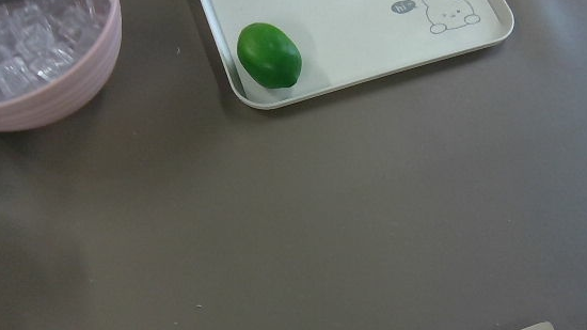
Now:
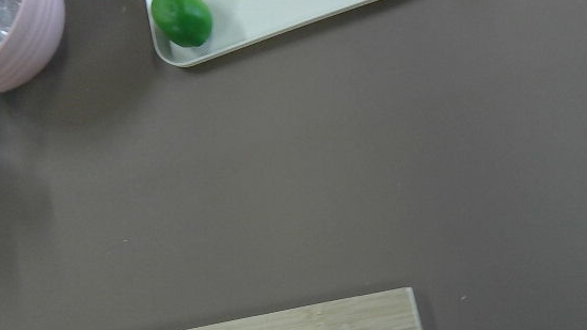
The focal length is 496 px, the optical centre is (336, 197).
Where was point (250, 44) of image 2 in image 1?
[332, 90]
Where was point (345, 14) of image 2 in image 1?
[425, 67]
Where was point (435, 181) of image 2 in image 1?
[543, 218]
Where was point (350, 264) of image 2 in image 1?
[477, 306]
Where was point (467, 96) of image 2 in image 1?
[553, 142]
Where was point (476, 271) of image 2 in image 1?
out of view
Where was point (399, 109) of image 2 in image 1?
[495, 153]
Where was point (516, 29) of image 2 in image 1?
[579, 87]
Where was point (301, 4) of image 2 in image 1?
[382, 56]
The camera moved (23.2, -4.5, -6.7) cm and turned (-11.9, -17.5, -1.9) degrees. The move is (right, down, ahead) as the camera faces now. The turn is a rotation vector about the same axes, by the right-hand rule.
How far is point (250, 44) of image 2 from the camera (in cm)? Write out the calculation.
In image 1: (332, 90)
Lens distortion: small
Without the rotation = (332, 90) rotated by (11.9, 17.5, 1.9) degrees = (500, -31)
Parallax in x = 500 - 250 = 250 px
Pixels from centre = 500 - 336 = 164 px
Depth = (focal length * move right - pixels from centre * move ahead) / parallax = (496 * 23.2 - 164 * (-6.7)) / 250 = (11507.2 - (-1098.8)) / 250 = 12606 / 250 = 50.4 cm
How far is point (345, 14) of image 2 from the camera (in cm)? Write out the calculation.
In image 1: (425, 67)
Lens distortion: small
Without the rotation = (425, 67) rotated by (11.9, 17.5, 1.9) degrees = (620, -69)
Parallax in x = 620 - 345 = 275 px
Pixels from centre = 620 - 336 = 284 px
Depth = (focal length * move right - pixels from centre * move ahead) / parallax = (496 * 23.2 - 284 * (-6.7)) / 275 = (11507.2 - (-1902.8)) / 275 = 13410 / 275 = 48.8 cm
